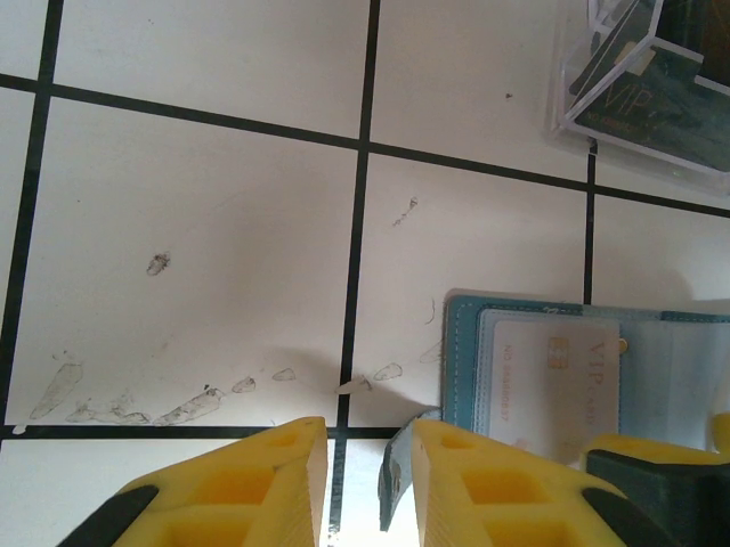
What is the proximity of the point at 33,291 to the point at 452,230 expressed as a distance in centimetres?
13.6

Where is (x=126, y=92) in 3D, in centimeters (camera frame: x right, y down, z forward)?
(-7.4, -5.7, 13.9)

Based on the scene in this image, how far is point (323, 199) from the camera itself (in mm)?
155

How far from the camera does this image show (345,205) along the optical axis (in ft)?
0.516

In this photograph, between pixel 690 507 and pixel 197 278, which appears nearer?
pixel 690 507

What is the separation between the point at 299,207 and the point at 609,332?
13.5 cm

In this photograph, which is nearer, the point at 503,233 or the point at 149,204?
the point at 149,204

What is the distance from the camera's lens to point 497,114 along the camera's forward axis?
177 millimetres

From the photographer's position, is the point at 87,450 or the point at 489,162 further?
the point at 489,162

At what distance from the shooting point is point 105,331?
134 mm

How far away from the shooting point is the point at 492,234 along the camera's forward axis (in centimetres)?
17.3

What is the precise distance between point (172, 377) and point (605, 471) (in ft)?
0.421

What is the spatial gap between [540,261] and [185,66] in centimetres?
14.6

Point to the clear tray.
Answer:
(570, 113)

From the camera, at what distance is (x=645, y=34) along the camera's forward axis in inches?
5.70

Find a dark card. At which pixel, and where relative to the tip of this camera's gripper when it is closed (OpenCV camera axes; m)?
(639, 108), offset (0.104, -0.098, 0.077)

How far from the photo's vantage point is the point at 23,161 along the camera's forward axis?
0.428ft

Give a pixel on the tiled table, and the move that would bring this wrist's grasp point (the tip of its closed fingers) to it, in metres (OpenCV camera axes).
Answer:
(205, 228), offset (-0.052, -0.049, 0.050)

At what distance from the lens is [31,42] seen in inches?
5.23

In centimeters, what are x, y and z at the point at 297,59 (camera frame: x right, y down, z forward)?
(-2.3, -7.5, 15.6)
